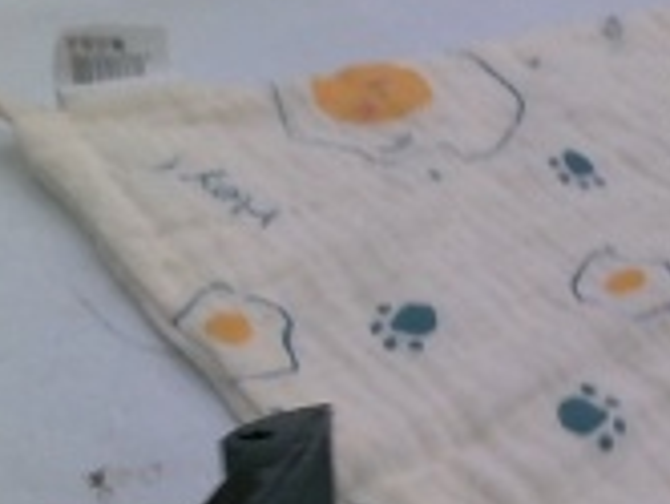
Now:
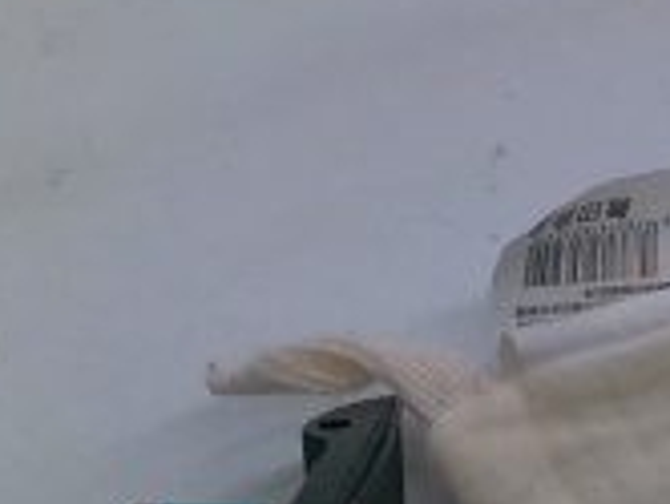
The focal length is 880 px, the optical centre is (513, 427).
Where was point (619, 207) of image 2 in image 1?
[118, 43]
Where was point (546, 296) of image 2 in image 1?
[82, 84]
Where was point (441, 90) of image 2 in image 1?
[41, 34]
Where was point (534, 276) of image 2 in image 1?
[75, 73]
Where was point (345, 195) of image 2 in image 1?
out of view
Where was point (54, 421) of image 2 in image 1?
out of view
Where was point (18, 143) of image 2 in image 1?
out of view
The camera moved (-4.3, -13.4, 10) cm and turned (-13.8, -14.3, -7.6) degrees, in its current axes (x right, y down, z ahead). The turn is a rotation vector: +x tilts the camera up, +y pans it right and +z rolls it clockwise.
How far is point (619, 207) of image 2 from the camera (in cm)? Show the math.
Same point in image 1: (118, 43)
Lens distortion: small
With the camera's turn undone = (118, 43) rotated by (13.8, 14.3, 7.6) degrees = (392, -243)
Shift in y = -243 − 207 = -450 px
Pixels from centre = -243 − 427 = -670 px
Depth = (focal length × move down − pixels from centre × move ahead) ÷ shift = (880 × (-13.4) − (-670) × 10) ÷ (-450) = (-11792 − (-6700)) ÷ (-450) = -5092 ÷ (-450) = 11.3 cm
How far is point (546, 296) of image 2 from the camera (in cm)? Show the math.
Same point in image 1: (82, 84)
Lens distortion: small
With the camera's turn undone = (82, 84) rotated by (13.8, 14.3, 7.6) degrees = (355, -193)
Shift in y = -193 − 296 = -489 px
Pixels from centre = -193 − 427 = -620 px
Depth = (focal length × move down − pixels from centre × move ahead) ÷ shift = (880 × (-13.4) − (-620) × 10) ÷ (-489) = (-11792 − (-6200)) ÷ (-489) = -5592 ÷ (-489) = 11.4 cm
